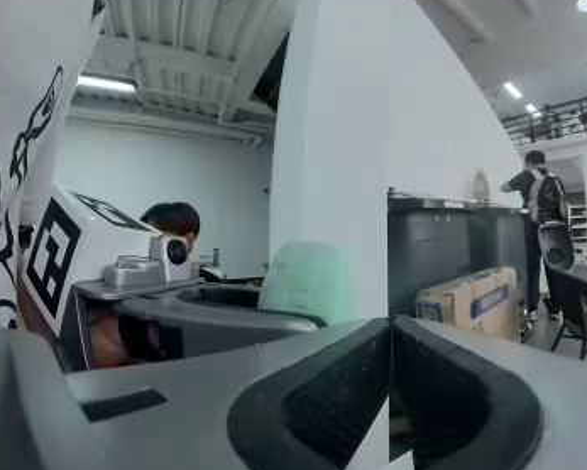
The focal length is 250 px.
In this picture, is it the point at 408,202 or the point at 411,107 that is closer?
the point at 408,202

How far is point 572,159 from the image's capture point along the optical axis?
9.216 feet

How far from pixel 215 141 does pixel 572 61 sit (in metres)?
6.61

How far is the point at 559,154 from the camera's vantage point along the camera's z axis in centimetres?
302.5

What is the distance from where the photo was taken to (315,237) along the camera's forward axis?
0.55 metres

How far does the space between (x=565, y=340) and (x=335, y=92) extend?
6.957 feet

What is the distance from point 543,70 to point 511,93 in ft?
3.26

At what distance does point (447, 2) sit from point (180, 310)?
5.14 meters

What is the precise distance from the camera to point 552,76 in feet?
9.01

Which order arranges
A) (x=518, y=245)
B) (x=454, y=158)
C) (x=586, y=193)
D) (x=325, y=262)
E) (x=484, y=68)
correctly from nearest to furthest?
(x=325, y=262) < (x=518, y=245) < (x=454, y=158) < (x=586, y=193) < (x=484, y=68)

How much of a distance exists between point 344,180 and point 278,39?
5.874 feet

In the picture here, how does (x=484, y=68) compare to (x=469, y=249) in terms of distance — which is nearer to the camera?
(x=469, y=249)

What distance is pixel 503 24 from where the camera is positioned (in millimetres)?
2645

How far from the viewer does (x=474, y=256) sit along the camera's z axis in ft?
3.91

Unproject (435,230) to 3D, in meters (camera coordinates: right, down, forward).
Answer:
(0.576, -0.004, 0.944)

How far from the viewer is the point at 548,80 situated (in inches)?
112.03

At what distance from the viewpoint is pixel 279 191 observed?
65.3 centimetres

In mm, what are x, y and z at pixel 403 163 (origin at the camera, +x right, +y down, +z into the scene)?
(772, -515, 1666)

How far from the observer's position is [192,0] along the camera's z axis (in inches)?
63.19

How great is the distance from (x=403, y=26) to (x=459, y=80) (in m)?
0.91

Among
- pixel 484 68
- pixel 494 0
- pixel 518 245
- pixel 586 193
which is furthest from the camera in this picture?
pixel 484 68

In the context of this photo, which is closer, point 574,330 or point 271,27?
point 574,330

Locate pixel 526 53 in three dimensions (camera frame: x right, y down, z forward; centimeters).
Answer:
(433.0, -357.5, 278.2)
